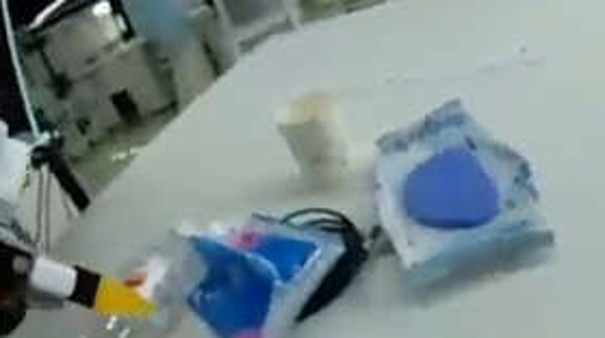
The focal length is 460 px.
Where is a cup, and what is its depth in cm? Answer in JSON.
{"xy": [306, 120], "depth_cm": 42.5}
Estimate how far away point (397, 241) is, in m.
0.34
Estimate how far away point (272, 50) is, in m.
1.14
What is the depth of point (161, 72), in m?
4.26
